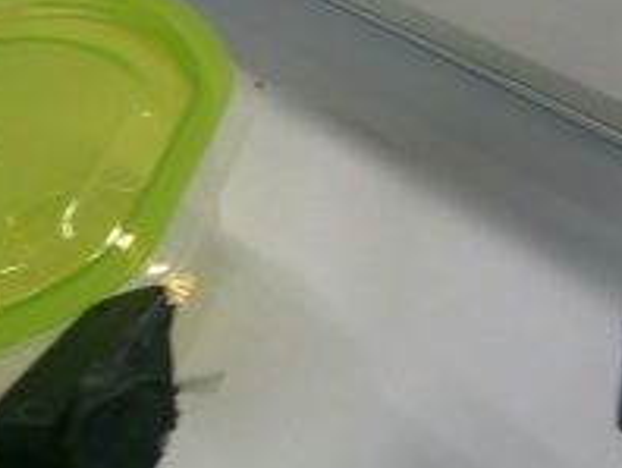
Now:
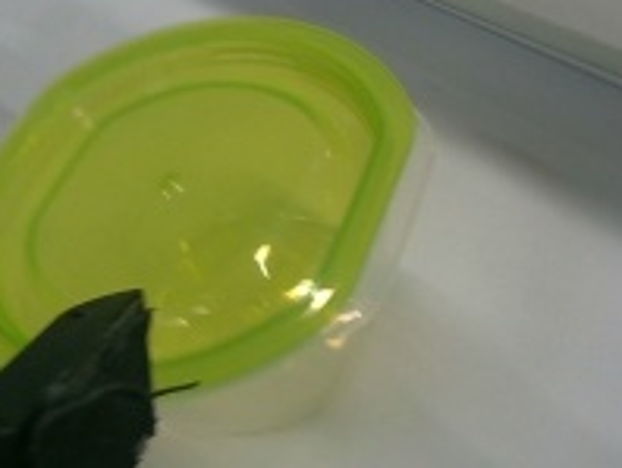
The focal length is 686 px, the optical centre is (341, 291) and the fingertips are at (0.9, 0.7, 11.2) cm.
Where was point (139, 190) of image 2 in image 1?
out of view
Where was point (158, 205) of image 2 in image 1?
out of view
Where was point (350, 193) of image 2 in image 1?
[161, 148]
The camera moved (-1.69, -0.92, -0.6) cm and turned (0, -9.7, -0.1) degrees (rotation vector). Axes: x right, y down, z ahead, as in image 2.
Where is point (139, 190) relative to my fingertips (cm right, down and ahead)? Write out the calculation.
Same point in image 1: out of view, so can't triangulate
Depth by eye ≈ 16.3 cm
Right of the camera = (x − centre x) × depth ÷ focal length = (139 − 341) × 16.3 ÷ 686 = -4.8 cm
Down from the camera = (y − centre y) × depth ÷ focal length = (190 − 291) × 16.3 ÷ 686 = -2.4 cm
Offset = (right, down, depth) − fingertips = (-4.8, -2.4, 16.3) − (0.9, 0.7, 11.2) = (-5.7, -3.1, 5.1) cm
Between the fingers? no
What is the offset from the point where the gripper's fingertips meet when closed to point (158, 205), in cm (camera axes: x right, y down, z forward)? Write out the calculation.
Same point in image 1: out of view, so can't triangulate
Depth by eye ≈ 16.1 cm
Right of the camera = (x − centre x) × depth ÷ focal length = (158 − 341) × 16.1 ÷ 686 = -4.3 cm
Down from the camera = (y − centre y) × depth ÷ focal length = (205 − 291) × 16.1 ÷ 686 = -2.0 cm
Offset = (right, down, depth) − fingertips = (-4.3, -2.0, 16.1) − (0.9, 0.7, 11.2) = (-5.2, -2.7, 4.9) cm
Between the fingers? no
